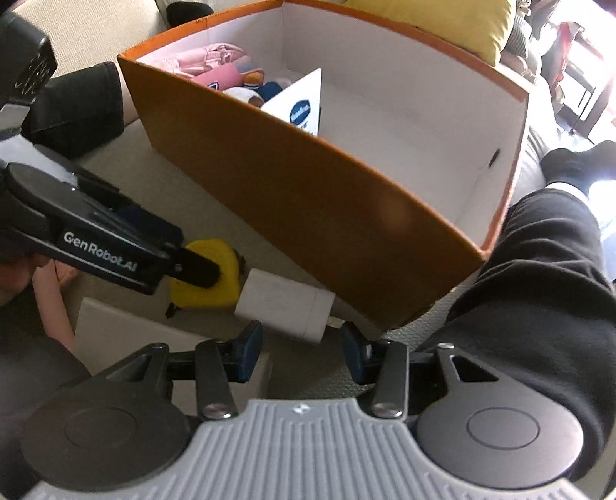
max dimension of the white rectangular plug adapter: 5.2 cm
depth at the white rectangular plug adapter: 16.3 cm
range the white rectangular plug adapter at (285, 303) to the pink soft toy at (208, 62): 20.3 cm
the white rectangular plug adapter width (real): 3.1 cm
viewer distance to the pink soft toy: 18.8 cm
